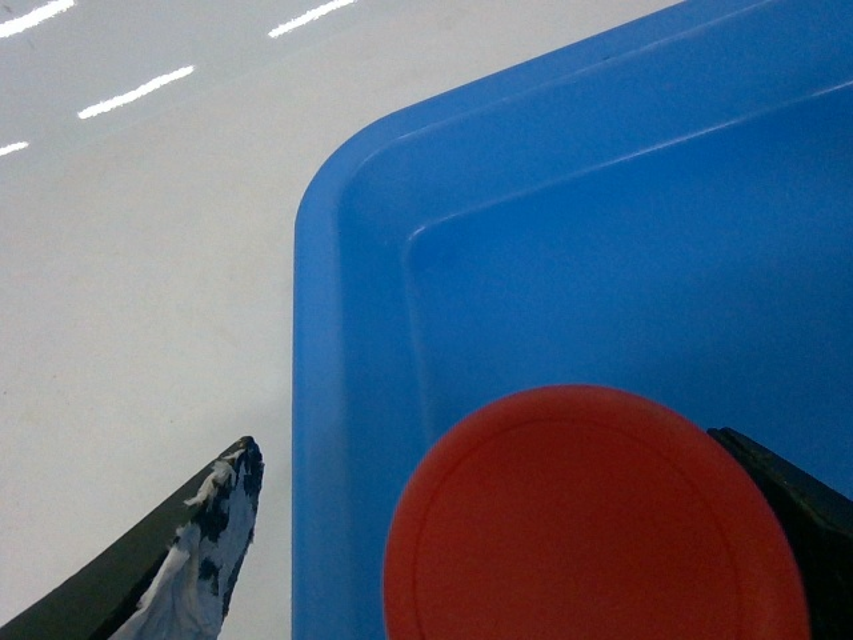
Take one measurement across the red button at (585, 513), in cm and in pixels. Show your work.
True size ≈ 4.5 cm
Edge pixels: (396, 513), (772, 513)
Size in the image = 772 − 396 = 376 px
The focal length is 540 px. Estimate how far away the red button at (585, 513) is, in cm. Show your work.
Distance from the camera = focal length × true size ÷ size in the image = 540 × 4.5 ÷ 376 = 6.5 cm
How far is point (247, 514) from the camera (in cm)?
9.3
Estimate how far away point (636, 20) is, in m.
0.15
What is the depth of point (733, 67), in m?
0.15
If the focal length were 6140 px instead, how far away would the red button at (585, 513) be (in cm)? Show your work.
Distance from the camera = focal length × true size ÷ size in the image = 6140 × 4.5 ÷ 376 = 73.5 cm
